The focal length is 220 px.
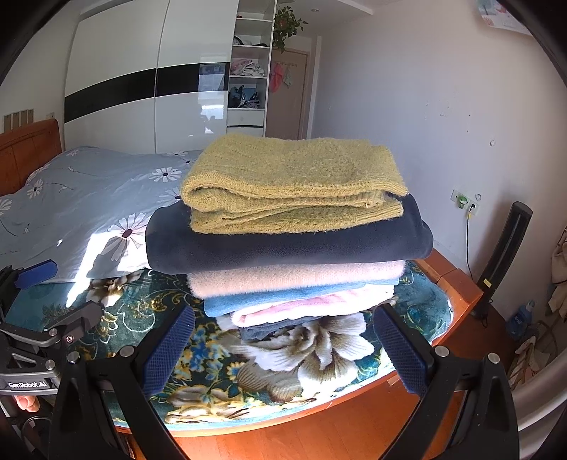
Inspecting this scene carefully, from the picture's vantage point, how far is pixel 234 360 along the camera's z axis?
0.278 meters

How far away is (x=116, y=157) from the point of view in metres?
1.193

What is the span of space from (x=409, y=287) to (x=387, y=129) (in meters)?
1.901

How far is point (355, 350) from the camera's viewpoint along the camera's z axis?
28.9 centimetres

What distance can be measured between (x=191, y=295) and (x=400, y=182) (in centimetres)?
37.6

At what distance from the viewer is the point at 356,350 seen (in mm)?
289

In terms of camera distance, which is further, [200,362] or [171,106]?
[171,106]

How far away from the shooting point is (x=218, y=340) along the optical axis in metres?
0.300

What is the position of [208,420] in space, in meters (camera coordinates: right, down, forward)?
(-0.098, 0.233, 0.210)

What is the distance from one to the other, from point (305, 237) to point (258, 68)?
2177 millimetres

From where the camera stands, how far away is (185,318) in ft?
0.311

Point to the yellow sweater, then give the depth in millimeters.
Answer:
(291, 177), 206 millimeters

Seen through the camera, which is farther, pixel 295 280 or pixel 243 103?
pixel 243 103

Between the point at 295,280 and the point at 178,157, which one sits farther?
the point at 178,157

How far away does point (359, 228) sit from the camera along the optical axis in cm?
22.5

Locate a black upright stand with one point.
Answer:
[503, 255]

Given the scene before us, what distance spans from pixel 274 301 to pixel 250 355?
99mm

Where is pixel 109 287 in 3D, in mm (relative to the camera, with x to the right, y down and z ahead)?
(-367, 91, 353)

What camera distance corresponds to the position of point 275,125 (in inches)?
124.03
